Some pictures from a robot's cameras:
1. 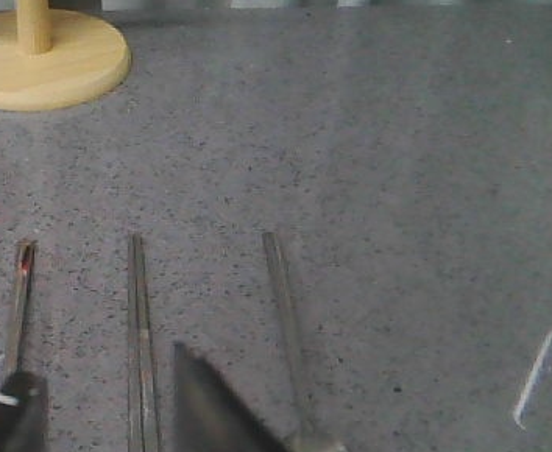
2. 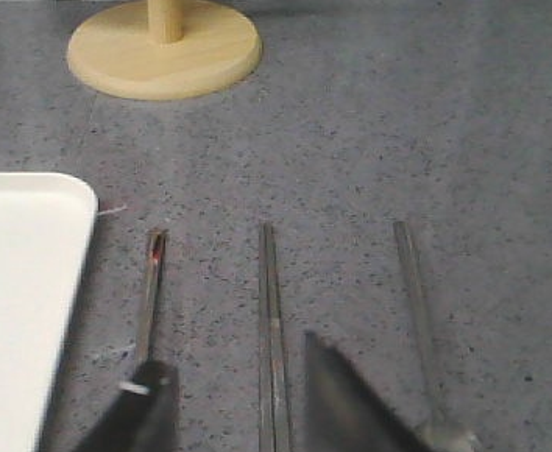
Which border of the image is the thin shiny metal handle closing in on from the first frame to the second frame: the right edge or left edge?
Right edge.
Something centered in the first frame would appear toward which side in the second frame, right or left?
Right.
